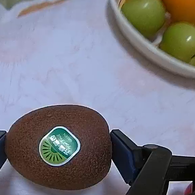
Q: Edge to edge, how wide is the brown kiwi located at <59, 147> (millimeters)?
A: roughly 59 millimeters
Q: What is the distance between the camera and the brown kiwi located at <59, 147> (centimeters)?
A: roughly 12.6 centimeters
